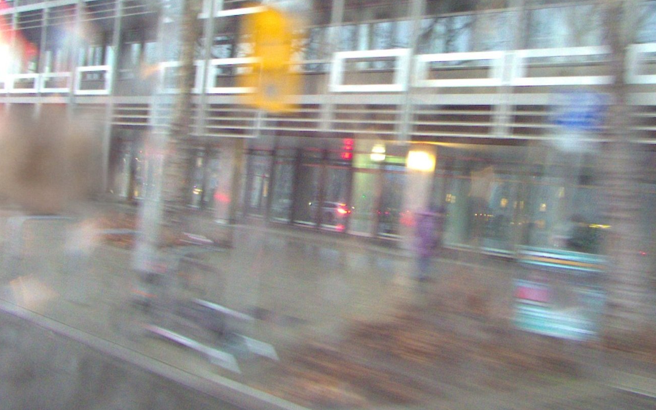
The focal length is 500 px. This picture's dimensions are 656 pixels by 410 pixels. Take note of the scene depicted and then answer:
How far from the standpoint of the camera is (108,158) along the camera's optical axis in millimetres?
22362

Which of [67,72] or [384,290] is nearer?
[384,290]

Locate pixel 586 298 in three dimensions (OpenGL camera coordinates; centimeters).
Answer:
(271, -94, -519)

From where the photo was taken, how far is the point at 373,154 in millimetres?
18666

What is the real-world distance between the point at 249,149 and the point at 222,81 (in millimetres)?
17010

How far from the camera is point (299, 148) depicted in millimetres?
20073

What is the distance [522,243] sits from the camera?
15799mm

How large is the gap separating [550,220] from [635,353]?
1021 centimetres

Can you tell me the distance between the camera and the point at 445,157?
1719 centimetres

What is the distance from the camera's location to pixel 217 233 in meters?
12.4

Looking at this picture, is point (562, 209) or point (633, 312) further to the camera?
point (562, 209)

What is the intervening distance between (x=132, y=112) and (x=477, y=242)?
47.3 ft

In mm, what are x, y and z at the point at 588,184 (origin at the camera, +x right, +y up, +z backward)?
(7781, 563, -14884)

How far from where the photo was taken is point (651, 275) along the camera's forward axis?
6.89 metres

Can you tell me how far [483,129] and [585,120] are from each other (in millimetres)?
8033

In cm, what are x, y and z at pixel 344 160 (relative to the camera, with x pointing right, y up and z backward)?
(72, 178, -2074)

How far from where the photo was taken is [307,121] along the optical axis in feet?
49.0

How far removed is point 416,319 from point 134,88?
1745 centimetres

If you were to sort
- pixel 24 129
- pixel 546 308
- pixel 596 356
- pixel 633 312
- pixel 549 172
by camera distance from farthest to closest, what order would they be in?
1. pixel 24 129
2. pixel 549 172
3. pixel 633 312
4. pixel 596 356
5. pixel 546 308

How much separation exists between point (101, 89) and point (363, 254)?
14.6 meters

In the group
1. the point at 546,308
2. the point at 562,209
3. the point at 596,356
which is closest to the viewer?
the point at 546,308

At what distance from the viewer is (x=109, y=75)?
65.2ft

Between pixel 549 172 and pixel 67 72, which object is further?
pixel 67 72
